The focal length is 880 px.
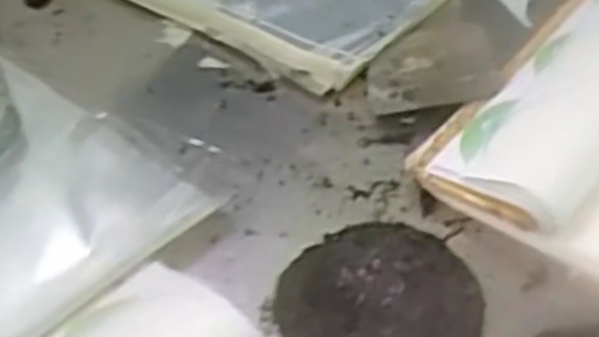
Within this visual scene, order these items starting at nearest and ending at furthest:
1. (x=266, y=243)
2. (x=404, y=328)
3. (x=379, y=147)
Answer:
1. (x=404, y=328)
2. (x=266, y=243)
3. (x=379, y=147)

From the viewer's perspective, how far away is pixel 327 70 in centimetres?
107.9

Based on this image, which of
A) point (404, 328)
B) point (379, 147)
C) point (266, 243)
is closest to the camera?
point (404, 328)

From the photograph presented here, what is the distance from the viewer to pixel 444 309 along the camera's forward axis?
0.823 metres

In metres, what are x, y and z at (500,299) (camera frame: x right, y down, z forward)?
(0.198, 0.128, 0.852)

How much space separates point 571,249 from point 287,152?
1.119ft

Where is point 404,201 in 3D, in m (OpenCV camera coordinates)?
(0.115, 0.036, 0.947)

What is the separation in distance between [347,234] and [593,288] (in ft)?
0.827

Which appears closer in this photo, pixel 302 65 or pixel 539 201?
pixel 539 201

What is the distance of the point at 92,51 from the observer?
48.41 inches

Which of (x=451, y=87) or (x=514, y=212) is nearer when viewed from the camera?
(x=514, y=212)

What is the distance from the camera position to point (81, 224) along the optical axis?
96.0cm

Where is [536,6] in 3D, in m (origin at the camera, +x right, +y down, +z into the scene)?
(0.334, -0.228, 1.208)

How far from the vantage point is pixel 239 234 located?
0.934 metres

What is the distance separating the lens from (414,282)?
85.0cm

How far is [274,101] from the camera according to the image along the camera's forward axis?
1.081 m

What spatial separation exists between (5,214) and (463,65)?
55.3 cm

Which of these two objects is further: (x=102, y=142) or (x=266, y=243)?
(x=102, y=142)

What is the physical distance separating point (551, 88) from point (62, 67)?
2.156 ft

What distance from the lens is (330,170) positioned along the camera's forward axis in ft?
3.247

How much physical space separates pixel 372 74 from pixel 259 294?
0.320m

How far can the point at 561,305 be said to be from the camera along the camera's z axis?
2.769ft

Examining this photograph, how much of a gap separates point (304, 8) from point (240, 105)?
0.619 ft
